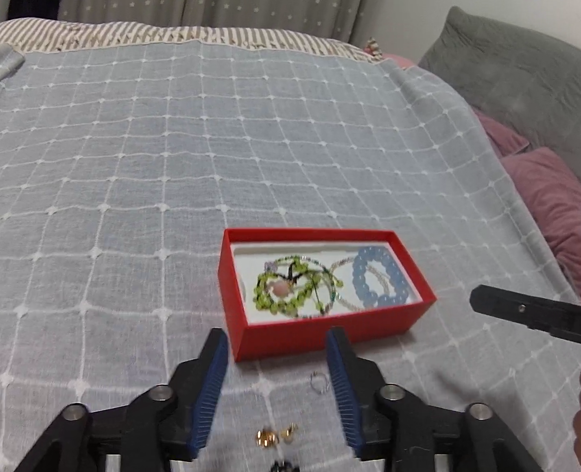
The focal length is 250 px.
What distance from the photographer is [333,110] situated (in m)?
0.623

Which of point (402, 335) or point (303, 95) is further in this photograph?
point (303, 95)

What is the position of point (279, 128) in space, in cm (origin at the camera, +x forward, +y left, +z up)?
(55.6, 2.1, 21.0)

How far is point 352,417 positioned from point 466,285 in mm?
369

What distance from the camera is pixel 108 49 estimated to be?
541 millimetres

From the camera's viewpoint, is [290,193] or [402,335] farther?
[290,193]

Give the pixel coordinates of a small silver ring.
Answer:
(317,381)

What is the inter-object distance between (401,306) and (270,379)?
0.398 ft

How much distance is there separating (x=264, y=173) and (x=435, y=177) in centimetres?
37.6

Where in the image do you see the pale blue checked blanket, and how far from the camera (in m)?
[157, 162], 0.395 m

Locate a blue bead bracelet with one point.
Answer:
[377, 280]

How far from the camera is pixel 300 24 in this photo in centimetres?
185.7

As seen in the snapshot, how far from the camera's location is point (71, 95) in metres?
0.469

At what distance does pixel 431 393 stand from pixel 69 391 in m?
0.310

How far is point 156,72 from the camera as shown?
0.559 m

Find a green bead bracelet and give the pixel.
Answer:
[284, 291]

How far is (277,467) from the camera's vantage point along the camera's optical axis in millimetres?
153

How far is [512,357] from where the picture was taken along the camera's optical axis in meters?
0.277

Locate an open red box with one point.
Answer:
(321, 339)

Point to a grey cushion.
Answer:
[524, 73]

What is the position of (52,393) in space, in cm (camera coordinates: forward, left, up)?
(14.5, 17.8, -11.5)

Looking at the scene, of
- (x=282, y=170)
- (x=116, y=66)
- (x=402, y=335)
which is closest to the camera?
(x=402, y=335)

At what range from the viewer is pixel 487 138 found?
0.579m
